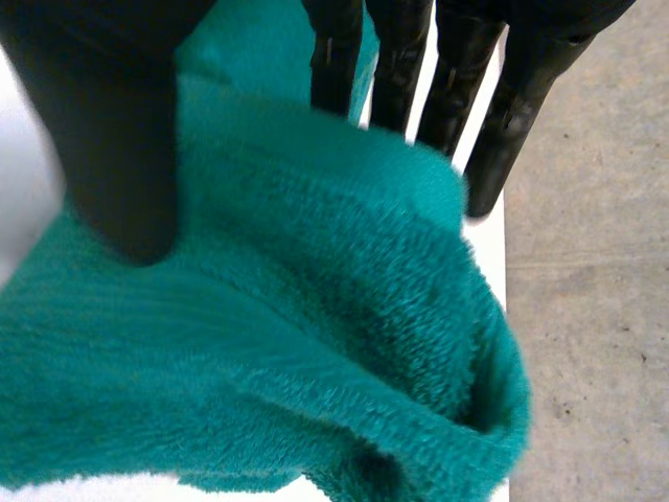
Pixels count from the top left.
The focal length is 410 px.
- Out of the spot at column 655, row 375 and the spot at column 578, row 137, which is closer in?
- The spot at column 655, row 375.
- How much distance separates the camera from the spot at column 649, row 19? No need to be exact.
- 64 cm.
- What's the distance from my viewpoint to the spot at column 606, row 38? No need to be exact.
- 67 cm.
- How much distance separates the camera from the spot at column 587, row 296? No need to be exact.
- 58 cm.
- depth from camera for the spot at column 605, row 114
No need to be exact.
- 64 cm.
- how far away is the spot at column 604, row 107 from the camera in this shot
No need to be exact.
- 64 cm.
